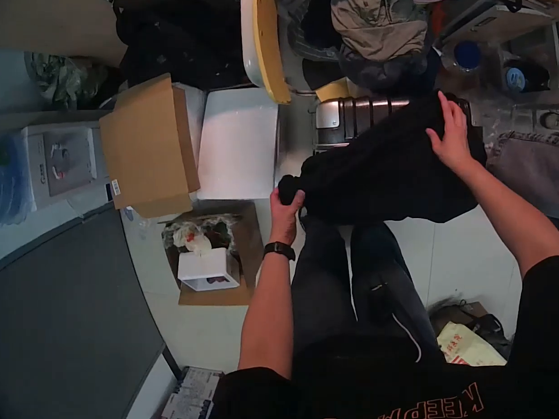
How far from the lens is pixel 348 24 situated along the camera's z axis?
0.538 metres

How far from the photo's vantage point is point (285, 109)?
1230 millimetres

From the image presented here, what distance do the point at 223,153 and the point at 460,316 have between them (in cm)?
144.1

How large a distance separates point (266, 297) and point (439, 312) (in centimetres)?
132.3

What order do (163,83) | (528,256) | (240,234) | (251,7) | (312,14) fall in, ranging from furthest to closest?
(240,234)
(163,83)
(312,14)
(251,7)
(528,256)

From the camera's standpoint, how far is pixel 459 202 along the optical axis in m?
0.602

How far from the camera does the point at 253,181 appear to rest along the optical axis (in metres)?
0.970

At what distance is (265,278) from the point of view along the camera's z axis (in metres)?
0.504

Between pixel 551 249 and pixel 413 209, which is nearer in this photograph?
pixel 551 249

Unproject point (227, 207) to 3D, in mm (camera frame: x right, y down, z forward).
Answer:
(-217, -5, 1149)

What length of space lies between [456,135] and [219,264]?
3.131 feet

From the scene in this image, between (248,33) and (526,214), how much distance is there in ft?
1.947

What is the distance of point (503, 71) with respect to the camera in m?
0.829

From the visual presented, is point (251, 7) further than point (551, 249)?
Yes

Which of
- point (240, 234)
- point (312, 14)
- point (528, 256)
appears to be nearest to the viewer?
point (528, 256)

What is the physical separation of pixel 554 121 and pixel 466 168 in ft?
4.151

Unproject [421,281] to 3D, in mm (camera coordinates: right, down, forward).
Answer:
(751, 411, 1340)

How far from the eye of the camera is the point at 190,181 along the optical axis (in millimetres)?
827

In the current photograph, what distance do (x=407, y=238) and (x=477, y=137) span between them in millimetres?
906

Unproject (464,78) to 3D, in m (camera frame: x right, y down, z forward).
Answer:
(0.742, -0.561, 0.875)

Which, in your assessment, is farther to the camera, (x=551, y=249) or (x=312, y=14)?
(x=312, y=14)

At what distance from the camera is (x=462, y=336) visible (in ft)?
3.481

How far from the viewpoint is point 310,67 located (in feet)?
2.533
